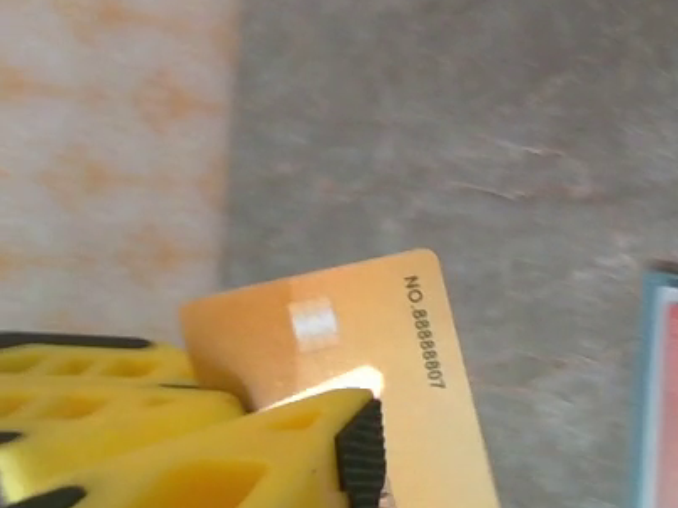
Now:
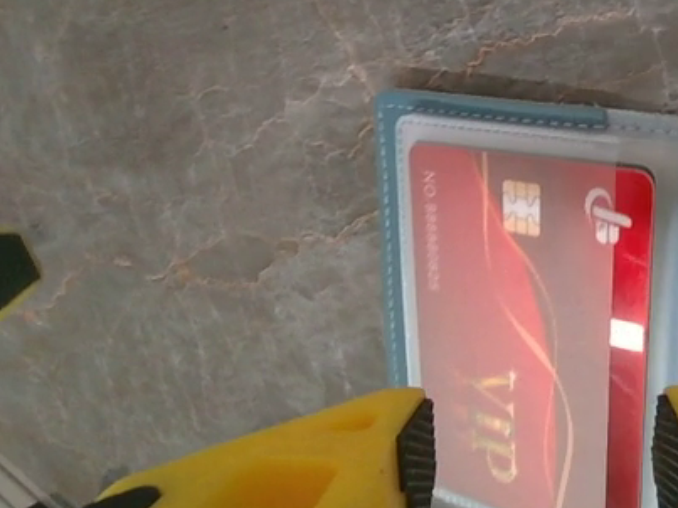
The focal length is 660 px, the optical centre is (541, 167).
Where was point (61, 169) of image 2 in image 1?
hidden
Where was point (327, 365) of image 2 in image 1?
[571, 449]
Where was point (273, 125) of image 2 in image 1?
[560, 285]
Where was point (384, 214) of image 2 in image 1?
[640, 345]
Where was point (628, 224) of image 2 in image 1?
out of view
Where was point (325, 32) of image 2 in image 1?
[607, 234]
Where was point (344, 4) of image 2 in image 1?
[622, 219]
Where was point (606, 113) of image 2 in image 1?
out of view
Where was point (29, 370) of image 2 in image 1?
hidden
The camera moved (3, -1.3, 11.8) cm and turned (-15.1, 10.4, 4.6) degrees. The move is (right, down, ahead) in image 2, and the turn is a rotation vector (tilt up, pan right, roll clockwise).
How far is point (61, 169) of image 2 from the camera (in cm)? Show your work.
In image 1: hidden, so can't triangulate
Depth: about 26.5 cm
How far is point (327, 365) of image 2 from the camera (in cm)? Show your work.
In image 1: (571, 449)
Lens distortion: small
Without the rotation = (571, 449) rotated by (15.1, -10.4, -4.6) degrees = (467, 263)
Disparity in x = 467 - 327 = 140 px
Pixels from centre = 467 - 541 = -74 px
Depth = (focal length * move right - pixels from centre * move ahead) / disparity = (660 * 3 - (-74) * 11.8) / 140 = (1980 - (-873.2)) / 140 = 2853.2 / 140 = 20.4 cm
